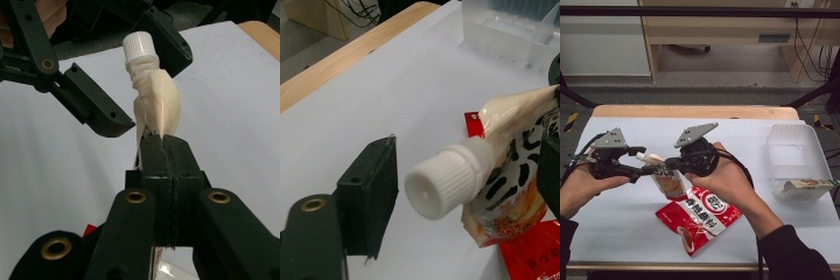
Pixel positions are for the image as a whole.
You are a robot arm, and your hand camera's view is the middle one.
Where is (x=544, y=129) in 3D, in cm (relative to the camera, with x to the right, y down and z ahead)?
(5.8, -0.5, 11.4)

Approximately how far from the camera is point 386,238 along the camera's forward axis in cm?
25.6

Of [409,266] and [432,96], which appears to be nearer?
[409,266]

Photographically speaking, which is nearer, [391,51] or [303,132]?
[303,132]

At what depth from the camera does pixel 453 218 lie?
263 mm

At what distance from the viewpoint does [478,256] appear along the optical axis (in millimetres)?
238

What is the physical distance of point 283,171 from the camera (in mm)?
316

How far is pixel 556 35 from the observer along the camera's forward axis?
1.548ft

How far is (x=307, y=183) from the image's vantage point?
30.3cm

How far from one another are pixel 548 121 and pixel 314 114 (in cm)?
33.7

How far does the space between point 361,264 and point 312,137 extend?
0.182 m

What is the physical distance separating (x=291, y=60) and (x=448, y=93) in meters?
1.462

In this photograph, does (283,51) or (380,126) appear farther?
(283,51)

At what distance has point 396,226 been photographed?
263mm

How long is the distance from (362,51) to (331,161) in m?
0.272

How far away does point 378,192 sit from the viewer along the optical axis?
0.266ft

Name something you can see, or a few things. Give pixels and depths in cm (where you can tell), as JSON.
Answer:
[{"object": "red sachet", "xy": [544, 257], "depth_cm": 21.6}, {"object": "pouch", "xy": [517, 175], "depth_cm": 11.7}, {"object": "ribbed white cap", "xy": [441, 181]}]

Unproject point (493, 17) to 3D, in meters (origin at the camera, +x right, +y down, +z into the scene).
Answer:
(0.158, -0.263, 0.527)
